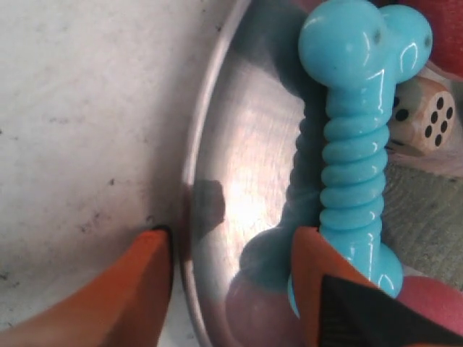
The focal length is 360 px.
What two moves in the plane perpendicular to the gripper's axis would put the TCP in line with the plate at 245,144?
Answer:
0.4 centimeters right and 3.0 centimeters up
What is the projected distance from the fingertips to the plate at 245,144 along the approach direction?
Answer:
Roughly 2.4 centimeters
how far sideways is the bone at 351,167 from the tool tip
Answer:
4.5 centimeters right
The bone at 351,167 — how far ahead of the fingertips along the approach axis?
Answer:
Roughly 2.7 centimeters
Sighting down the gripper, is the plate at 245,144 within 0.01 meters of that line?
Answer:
No
